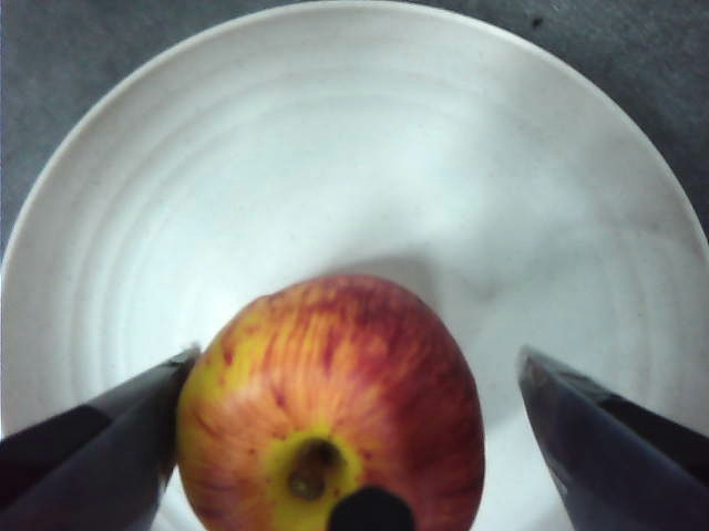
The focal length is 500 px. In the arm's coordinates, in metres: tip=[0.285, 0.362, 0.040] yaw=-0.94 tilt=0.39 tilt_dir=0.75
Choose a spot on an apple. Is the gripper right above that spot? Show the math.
Apple: pixel (331, 399)
Going straight down, the gripper lands at: (362, 360)
Gap right in the image ≈ -0.004 m
Gap up in the image ≈ 0.001 m
Image right, in the arm's axes = (cos(yaw), sin(yaw)) = (cos(-0.94), sin(-0.94)) = (0.590, -0.808)
Image up, in the arm's axes = (-sin(yaw), cos(yaw)) = (0.808, 0.590)
Move = gap right * image right + gap up * image up = -0.004 * (0.590, -0.808) + 0.001 * (0.808, 0.590) = (-0.002, 0.004) m
Goal = tip + move = (0.285, 0.362) + (-0.002, 0.004) = (0.283, 0.366) m
Distance to move = sqrt((-0.002)^2 + 0.004^2) = 0.004 m
Lined up (within 0.02 m)? 0.004 < 0.02, so yes
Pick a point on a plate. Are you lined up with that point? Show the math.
Plate: pixel (331, 134)
Going straight down, the gripper lands at: (362, 360)
Gap right in the image ≈ -0.012 m
Gap up in the image ≈ 0.065 m
Image right, in the arm's axes = (cos(yaw), sin(yaw)) = (cos(-0.94), sin(-0.94)) = (0.590, -0.808)
Image up, in the arm's axes = (-sin(yaw), cos(yaw)) = (0.808, 0.590)
Move = gap right * image right + gap up * image up = -0.012 * (0.590, -0.808) + 0.065 * (0.808, 0.590) = (0.045, 0.048) m
Goal = tip + move = (0.285, 0.362) + (0.045, 0.048) = (0.330, 0.410) m
Distance to move = sqrt(0.045^2 + 0.048^2) = 0.066 m
Lined up (within 0.02 m)? 0.066 >= 0.02, so no
